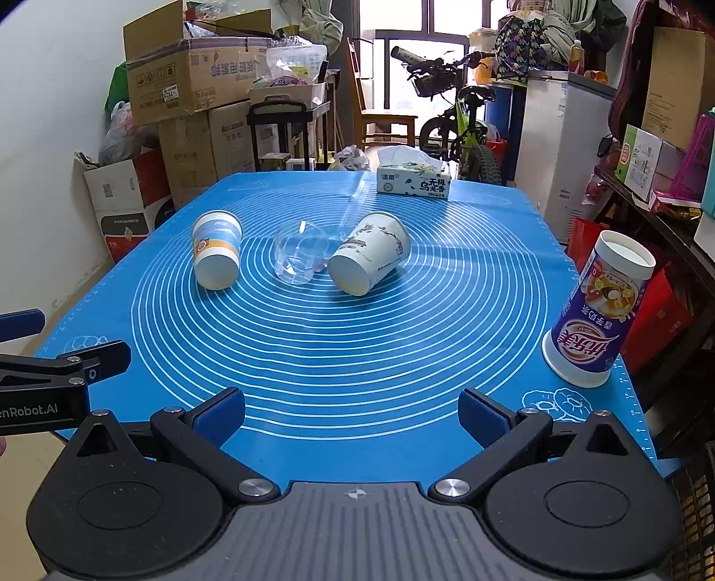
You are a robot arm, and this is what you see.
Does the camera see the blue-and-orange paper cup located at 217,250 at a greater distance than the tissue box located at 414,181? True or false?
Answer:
false
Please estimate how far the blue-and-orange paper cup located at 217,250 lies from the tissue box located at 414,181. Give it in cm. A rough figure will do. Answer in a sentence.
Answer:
My estimate is 37 cm.
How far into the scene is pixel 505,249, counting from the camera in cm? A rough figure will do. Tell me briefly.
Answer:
Estimated at 43 cm.
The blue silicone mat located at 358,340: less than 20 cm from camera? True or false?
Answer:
false
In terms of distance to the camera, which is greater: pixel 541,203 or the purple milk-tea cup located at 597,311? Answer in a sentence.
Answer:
Pixel 541,203 is further.
